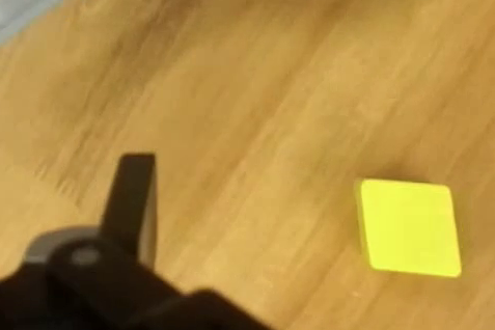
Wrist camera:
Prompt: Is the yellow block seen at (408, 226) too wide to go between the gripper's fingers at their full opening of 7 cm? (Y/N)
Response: N.

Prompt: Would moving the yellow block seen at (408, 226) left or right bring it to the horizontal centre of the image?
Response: Left.

